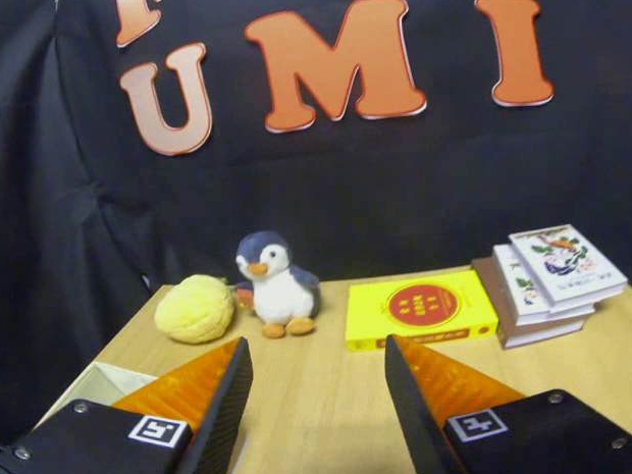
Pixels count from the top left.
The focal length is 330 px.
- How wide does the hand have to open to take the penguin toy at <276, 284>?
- 11.6 cm
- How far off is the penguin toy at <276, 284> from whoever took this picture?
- 58.2 cm
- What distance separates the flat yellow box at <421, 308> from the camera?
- 52.4 cm
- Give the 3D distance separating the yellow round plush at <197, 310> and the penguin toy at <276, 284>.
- 16.2 cm
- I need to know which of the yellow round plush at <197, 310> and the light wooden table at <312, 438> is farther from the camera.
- the yellow round plush
